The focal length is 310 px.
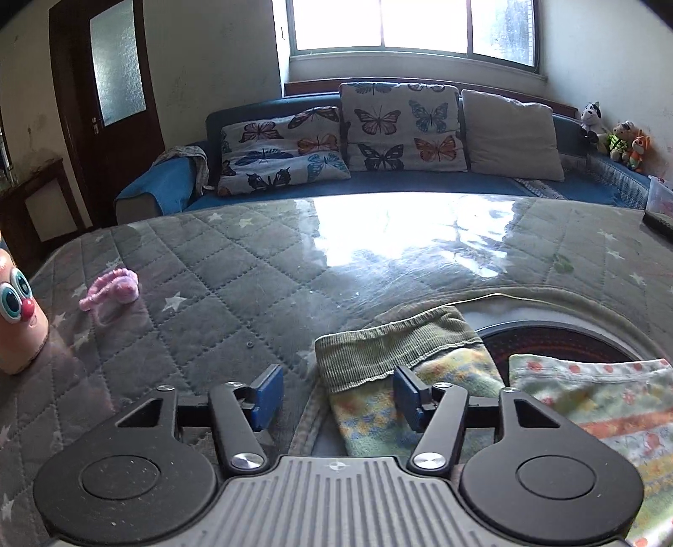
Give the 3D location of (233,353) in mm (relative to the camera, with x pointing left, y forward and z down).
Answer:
(68, 192, 38)

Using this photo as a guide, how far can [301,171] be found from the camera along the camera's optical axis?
128.7 centimetres

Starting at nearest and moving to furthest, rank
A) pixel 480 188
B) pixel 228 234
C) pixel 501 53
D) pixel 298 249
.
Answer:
pixel 298 249 < pixel 228 234 < pixel 480 188 < pixel 501 53

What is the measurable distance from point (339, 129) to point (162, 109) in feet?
3.58

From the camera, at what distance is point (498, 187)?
1274mm

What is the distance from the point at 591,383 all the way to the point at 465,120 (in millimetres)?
1614

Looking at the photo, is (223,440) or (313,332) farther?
(313,332)

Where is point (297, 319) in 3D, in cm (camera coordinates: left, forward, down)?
(2.9, 21.4, 1.6)

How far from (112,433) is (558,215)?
0.46 m

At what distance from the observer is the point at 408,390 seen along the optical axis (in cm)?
12.1

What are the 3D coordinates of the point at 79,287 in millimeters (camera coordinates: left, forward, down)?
(297, 266, -9)

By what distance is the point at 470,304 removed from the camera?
216 mm

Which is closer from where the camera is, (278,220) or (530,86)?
(278,220)

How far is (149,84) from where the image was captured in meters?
1.28

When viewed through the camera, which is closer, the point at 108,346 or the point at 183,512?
the point at 183,512

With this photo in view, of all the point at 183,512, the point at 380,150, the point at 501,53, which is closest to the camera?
the point at 183,512

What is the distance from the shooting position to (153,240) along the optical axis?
1.067 feet

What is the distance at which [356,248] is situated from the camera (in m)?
0.28

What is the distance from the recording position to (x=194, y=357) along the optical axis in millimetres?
190

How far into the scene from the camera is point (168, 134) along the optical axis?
150.0cm

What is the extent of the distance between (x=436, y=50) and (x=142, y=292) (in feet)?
8.45

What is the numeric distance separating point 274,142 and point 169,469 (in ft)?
5.10

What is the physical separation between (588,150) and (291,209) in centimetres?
206.9
